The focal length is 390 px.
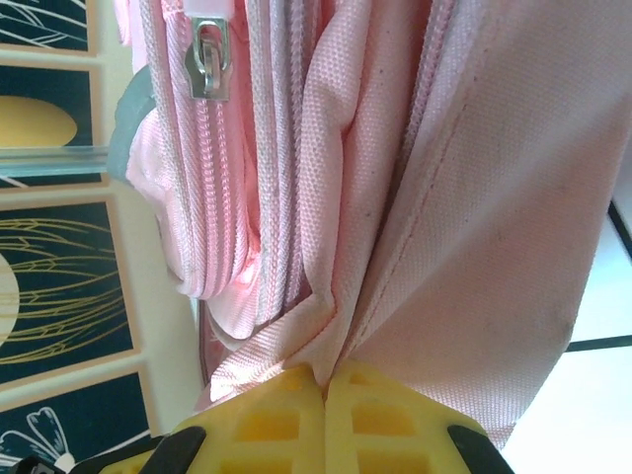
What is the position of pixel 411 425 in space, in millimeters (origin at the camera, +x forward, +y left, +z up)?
(65, -16, -31)

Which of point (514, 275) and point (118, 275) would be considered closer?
point (514, 275)

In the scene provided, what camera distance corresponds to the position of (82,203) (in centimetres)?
77.9

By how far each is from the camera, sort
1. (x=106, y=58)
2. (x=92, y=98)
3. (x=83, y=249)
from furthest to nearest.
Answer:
(x=83, y=249) > (x=92, y=98) > (x=106, y=58)

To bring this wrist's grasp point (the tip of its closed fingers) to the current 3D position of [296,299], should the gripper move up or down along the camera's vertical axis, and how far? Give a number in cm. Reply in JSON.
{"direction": "up", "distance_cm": 2.1}

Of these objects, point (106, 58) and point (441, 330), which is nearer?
point (441, 330)

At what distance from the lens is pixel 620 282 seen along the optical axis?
0.467ft

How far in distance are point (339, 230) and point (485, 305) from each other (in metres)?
0.048

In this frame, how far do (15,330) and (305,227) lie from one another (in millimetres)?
792

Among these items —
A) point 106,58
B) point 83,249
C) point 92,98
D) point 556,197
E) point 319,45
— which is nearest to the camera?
point 319,45

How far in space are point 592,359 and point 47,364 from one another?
2.579 ft

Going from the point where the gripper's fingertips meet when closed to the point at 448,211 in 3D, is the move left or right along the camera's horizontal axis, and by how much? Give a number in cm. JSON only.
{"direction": "right", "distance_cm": 2.6}

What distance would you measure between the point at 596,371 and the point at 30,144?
902mm

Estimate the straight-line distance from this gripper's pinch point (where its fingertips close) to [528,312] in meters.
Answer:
0.059

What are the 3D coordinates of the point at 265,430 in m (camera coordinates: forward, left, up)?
(0.071, 0.009, -0.034)

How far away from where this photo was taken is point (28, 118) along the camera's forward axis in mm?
668

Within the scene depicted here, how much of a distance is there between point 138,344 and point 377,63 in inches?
30.76

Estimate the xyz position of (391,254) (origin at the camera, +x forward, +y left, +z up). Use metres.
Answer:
(0.084, -0.016, -0.003)

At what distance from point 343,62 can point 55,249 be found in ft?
2.717

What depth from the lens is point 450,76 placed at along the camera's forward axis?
7.1 centimetres

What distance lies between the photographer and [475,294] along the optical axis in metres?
0.100

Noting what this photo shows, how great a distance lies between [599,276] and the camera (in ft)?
0.486

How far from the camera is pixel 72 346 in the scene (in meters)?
0.690

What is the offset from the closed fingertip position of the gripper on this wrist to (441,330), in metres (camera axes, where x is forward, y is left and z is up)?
(0.009, -0.031, 0.011)

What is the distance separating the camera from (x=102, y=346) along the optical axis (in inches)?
27.94

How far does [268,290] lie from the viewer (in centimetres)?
8.9
